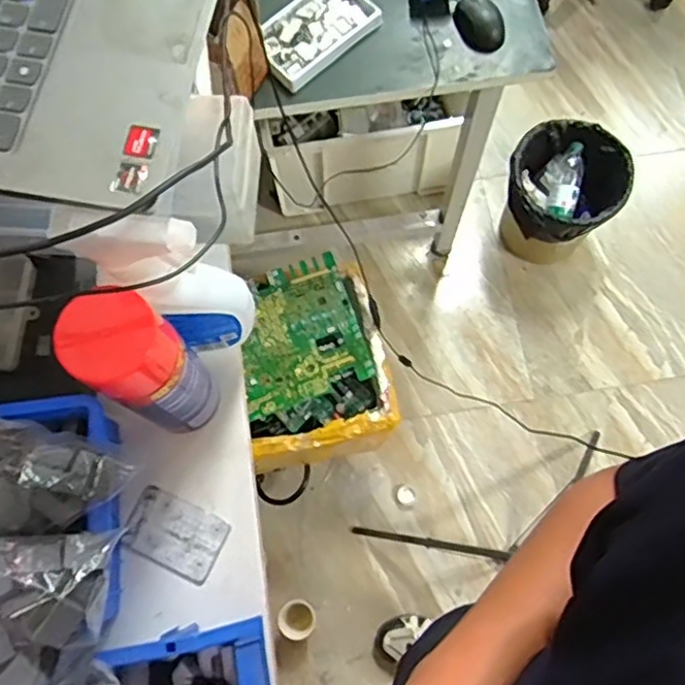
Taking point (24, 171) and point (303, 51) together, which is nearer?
point (24, 171)

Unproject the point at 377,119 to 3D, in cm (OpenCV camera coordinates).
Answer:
(8.4, -54.3, 160.0)

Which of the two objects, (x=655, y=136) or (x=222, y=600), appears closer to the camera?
(x=222, y=600)

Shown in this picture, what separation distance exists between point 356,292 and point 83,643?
968 millimetres

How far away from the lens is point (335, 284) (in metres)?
1.219

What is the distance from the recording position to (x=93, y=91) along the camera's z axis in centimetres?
37.7

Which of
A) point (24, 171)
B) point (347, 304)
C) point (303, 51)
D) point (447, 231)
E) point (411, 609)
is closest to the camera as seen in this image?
point (24, 171)

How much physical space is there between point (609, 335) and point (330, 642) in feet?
3.171

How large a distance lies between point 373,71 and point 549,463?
0.945 meters

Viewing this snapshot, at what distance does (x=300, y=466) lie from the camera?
4.810 feet

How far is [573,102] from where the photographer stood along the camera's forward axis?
5.958 feet

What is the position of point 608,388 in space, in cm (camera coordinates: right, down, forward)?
(63.4, 11.0, 157.2)

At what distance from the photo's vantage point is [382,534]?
145.3 centimetres

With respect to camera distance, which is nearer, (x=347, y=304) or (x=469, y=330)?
(x=347, y=304)

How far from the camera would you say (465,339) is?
5.265ft

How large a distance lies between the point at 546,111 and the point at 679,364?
77.7 centimetres

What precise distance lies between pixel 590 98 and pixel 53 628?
6.086 feet

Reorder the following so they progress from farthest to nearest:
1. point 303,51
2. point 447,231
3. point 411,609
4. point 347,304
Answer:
point 447,231 > point 411,609 > point 347,304 > point 303,51

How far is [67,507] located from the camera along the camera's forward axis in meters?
0.467

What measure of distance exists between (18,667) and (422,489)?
117.7cm

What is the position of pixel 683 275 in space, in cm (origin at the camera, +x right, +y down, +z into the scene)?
(85.3, -16.6, 164.7)

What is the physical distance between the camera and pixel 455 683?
35.8 centimetres

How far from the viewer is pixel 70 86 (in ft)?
1.239
